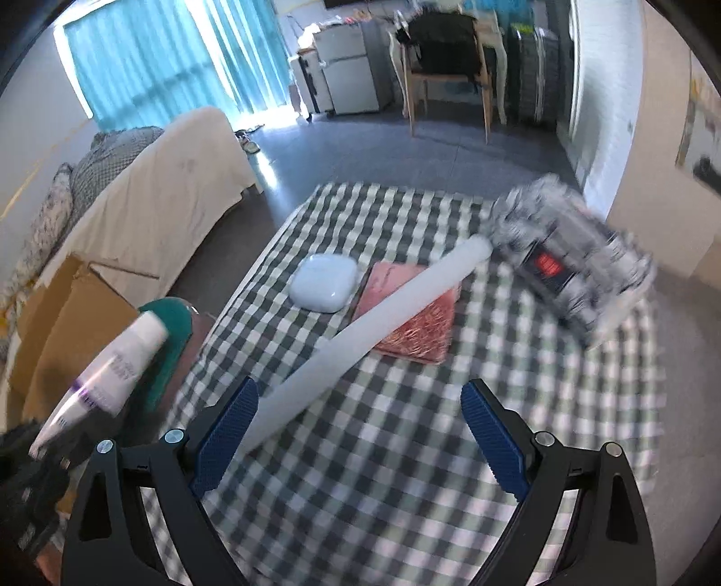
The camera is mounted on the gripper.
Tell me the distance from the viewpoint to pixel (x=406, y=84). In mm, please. Depth: 1143 millimetres.
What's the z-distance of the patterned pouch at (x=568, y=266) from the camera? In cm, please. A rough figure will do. 15 centimetres or so.
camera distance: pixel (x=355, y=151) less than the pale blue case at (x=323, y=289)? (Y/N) N
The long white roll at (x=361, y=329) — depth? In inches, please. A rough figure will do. I'd say 7 inches.
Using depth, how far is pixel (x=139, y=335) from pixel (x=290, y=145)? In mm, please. That's roughly 2063 millimetres.
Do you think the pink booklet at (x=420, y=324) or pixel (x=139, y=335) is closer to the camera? Pixel (x=139, y=335), it seems.
